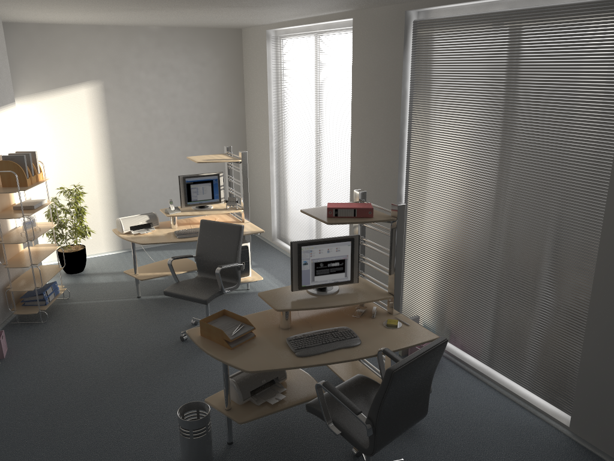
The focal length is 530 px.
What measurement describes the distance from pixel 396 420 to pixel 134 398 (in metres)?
2.26

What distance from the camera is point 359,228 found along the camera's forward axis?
4.14m

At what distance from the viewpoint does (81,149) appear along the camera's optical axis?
6.91 metres

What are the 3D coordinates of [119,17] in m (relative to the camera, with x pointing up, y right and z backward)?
(2.27, -2.00, -5.68)

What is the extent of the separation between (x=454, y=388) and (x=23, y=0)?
4.57m

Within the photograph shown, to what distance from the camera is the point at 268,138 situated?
24.0 ft

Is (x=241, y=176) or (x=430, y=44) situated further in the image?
(x=241, y=176)

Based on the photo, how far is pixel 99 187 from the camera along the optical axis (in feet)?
23.4

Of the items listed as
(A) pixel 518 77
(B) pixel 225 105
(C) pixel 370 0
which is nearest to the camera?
(A) pixel 518 77

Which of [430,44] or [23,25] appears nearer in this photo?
[430,44]

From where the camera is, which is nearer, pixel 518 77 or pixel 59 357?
pixel 518 77

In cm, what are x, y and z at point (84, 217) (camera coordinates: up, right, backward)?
(16, -281, -674)

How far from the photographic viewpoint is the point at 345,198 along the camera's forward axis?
599 cm

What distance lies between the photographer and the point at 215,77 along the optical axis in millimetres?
7526

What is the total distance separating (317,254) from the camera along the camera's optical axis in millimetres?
3793

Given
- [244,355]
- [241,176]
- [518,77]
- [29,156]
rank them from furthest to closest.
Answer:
[241,176] > [29,156] > [518,77] > [244,355]

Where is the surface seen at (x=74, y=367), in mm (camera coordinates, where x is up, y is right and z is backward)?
(-1187, -2022, -4628)

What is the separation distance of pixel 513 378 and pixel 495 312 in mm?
529

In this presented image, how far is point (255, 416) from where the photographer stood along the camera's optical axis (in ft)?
11.5

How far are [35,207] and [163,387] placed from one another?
2.40 m

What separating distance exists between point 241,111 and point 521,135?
488cm

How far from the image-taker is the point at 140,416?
156 inches

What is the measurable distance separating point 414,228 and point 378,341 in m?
1.71
